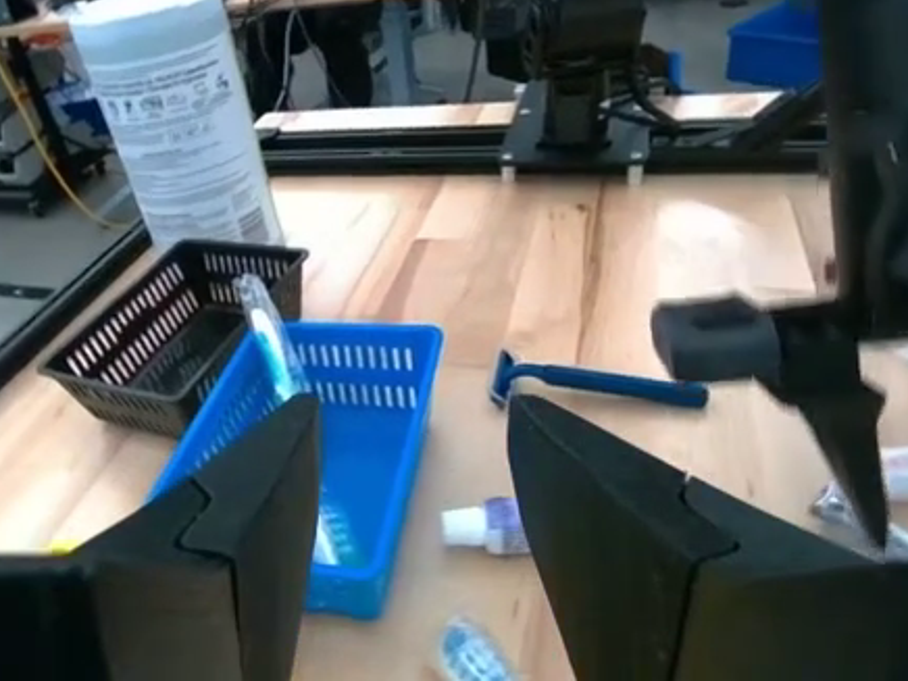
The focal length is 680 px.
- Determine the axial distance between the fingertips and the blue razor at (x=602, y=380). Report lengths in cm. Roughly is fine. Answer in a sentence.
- Ignoring sideways offset, the blue razor at (x=602, y=380) is ahead of the fingertips along the gripper's pointing direction by 24 centimeters.
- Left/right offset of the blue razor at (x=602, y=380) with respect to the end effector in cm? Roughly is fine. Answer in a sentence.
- Compared with the fingertips, the blue razor at (x=602, y=380) sits off to the side by 13 centimeters right.
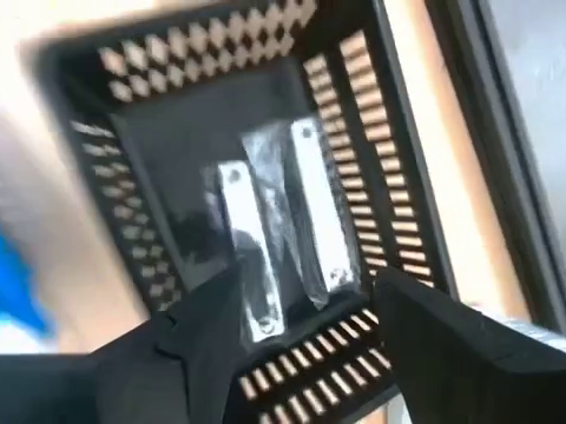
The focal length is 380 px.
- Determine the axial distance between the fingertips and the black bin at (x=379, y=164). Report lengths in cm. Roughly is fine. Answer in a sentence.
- Ignoring sideways offset, the black bin at (x=379, y=164) is ahead of the fingertips along the gripper's pointing direction by 6 centimeters.
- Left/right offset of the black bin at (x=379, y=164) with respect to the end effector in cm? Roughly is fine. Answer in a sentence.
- Compared with the fingertips, the black bin at (x=379, y=164) sits off to the side by 3 centimeters right.
